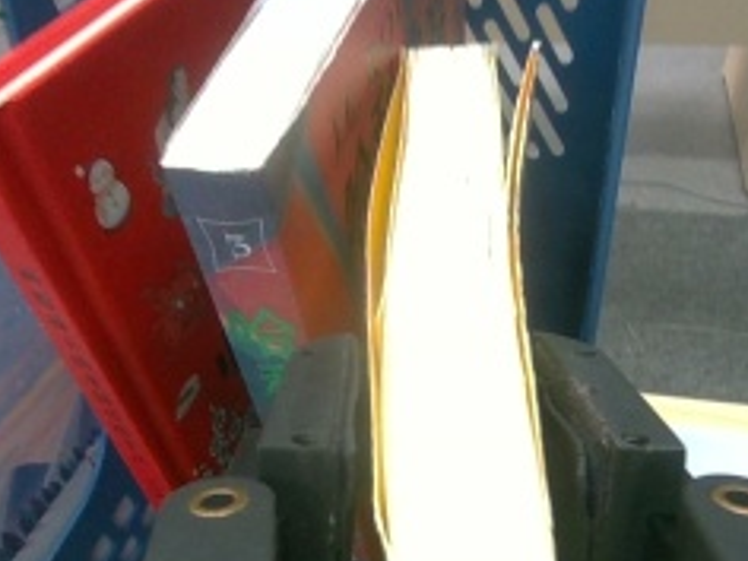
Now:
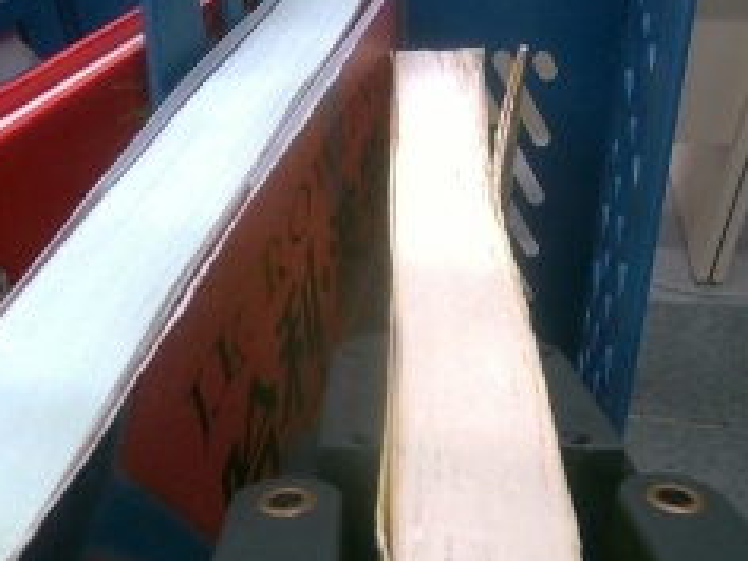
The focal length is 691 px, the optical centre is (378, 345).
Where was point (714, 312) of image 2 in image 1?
out of view
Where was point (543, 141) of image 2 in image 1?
[574, 3]
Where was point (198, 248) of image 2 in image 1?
[328, 31]
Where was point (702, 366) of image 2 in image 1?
[747, 276]
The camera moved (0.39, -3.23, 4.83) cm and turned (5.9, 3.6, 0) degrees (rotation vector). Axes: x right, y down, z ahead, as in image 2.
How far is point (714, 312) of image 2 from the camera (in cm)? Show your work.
Match in image 1: out of view, so can't triangulate
Depth by eye ≈ 142.0 cm
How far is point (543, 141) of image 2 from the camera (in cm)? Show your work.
Match in image 1: (574, 3)
Lens distortion: small
With the camera's turn undone = (574, 3) rotated by (-5.9, -3.6, 0) degrees = (520, 92)
Shift in y = 92 − 141 = -49 px
Pixels from centre = 92 − 345 = -253 px
Depth = (focal length × move down − pixels from centre × move ahead) / shift = (691 × (-3.23) − (-253) × 4.83) / (-49) = (-2231.93 − (-1221.99)) / (-49) = -1009.94 / (-49) = 20.6 cm
